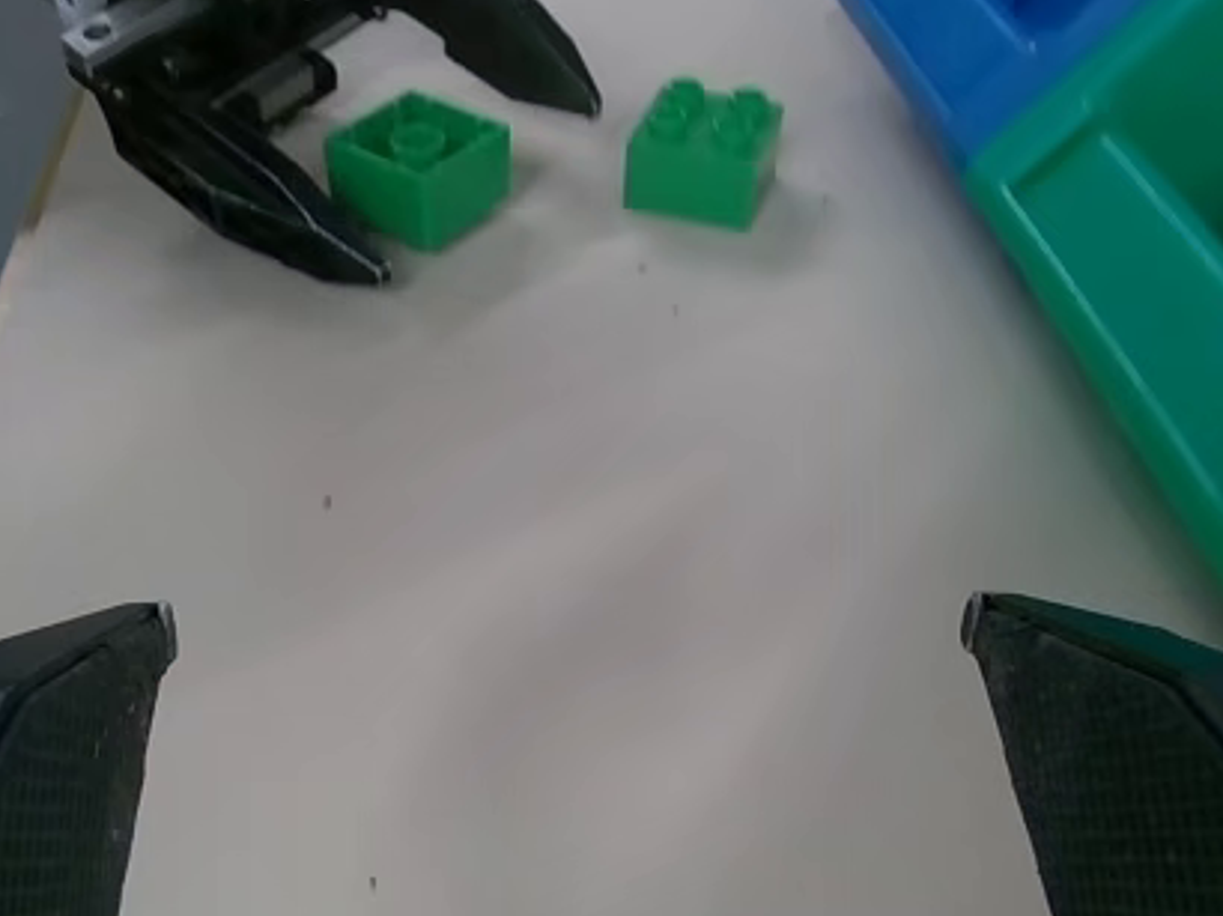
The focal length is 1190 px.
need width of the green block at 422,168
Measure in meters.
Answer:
0.04
